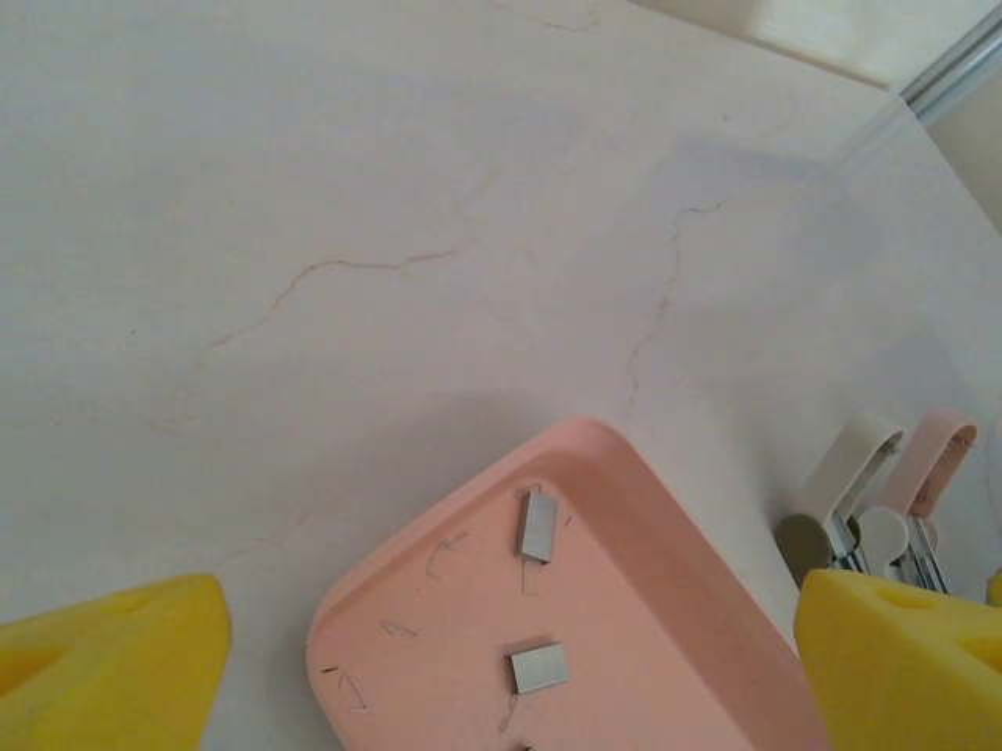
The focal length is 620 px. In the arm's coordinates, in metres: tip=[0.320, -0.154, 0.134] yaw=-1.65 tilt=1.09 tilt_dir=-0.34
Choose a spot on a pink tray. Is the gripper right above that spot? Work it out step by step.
Pink tray: at (689, 581)
Going straight down, the gripper lands at: (340, 689)
Gap right in the image ~ 0.116 m
Gap up in the image ~ 0.038 m
Image right, in the arm's axes = (cos(yaw), sin(yaw)) = (cos(-1.65), sin(-1.65)) = (-0.079, -0.997)
Image up, in the arm's axes = (-sin(yaw), cos(yaw)) = (0.997, -0.079)
Move = gap right * image right + gap up * image up = 0.116 * (-0.079, -0.997) + 0.038 * (0.997, -0.079) = (0.029, -0.119) m
Goal = tip + move = (0.320, -0.154) + (0.029, -0.119) = (0.349, -0.273) m
Distance to move = sqrt(0.029**2 + (-0.119)**2) = 0.122 m
Lined up (within 0.02 m)? 0.122 >= 0.02, so no
